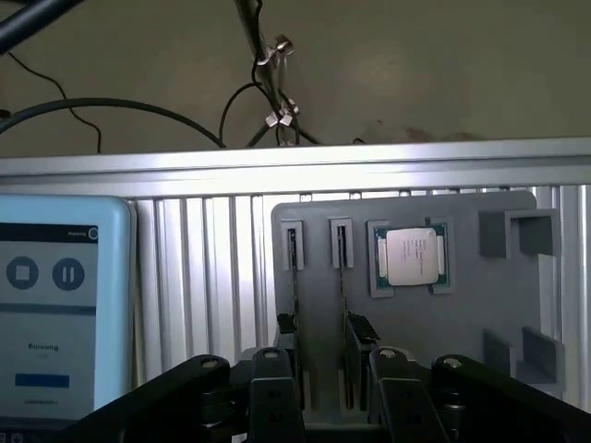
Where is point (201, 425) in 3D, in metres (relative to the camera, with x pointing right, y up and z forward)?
(-0.025, -0.054, 0.097)

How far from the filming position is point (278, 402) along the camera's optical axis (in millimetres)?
83

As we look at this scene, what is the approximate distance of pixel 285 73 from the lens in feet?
3.693

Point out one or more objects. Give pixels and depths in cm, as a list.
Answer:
- holder (479,295): 28.3 cm
- square silver processor (411,257): 27.0 cm
- blue-edged tablet (55,304): 26.0 cm

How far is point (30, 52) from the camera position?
111.7cm

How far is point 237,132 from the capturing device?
1101 mm

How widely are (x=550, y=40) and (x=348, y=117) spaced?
2.215 ft

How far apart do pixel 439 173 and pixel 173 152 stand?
0.702 ft

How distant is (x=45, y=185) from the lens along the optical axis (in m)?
0.296

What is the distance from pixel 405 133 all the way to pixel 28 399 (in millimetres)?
1095

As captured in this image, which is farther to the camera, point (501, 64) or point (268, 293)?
point (501, 64)

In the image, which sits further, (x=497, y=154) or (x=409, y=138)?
(x=409, y=138)

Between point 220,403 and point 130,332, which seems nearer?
point 220,403

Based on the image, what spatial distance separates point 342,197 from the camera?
0.957ft

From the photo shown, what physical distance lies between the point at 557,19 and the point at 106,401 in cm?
149.3

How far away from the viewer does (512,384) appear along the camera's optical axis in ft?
0.302

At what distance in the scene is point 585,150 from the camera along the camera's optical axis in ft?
0.944

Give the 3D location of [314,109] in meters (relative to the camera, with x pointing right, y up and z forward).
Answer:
(0.060, 0.360, 1.123)
